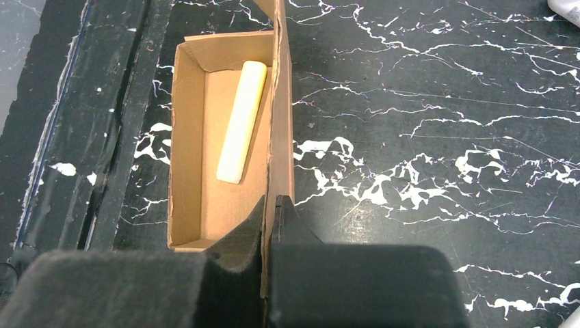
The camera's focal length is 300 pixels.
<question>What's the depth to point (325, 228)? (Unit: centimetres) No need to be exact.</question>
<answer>27 centimetres</answer>
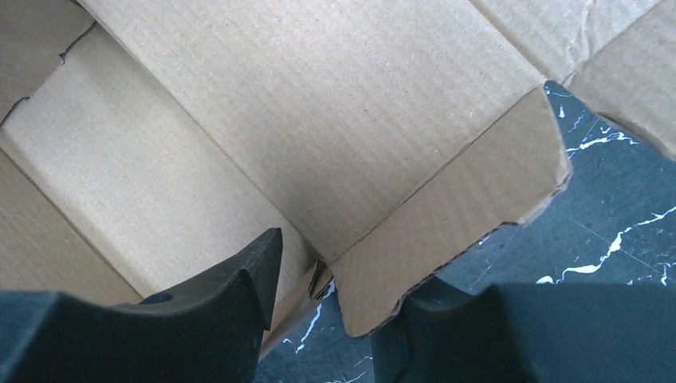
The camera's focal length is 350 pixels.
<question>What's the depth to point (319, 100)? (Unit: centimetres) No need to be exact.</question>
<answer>13 centimetres</answer>
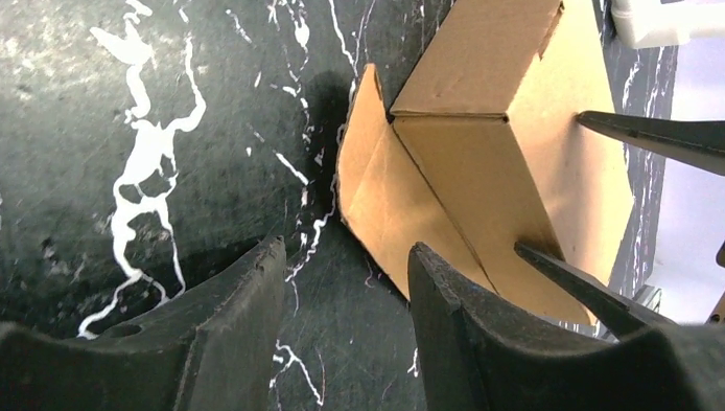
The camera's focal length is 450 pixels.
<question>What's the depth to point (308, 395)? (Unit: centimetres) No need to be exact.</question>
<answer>17 centimetres</answer>
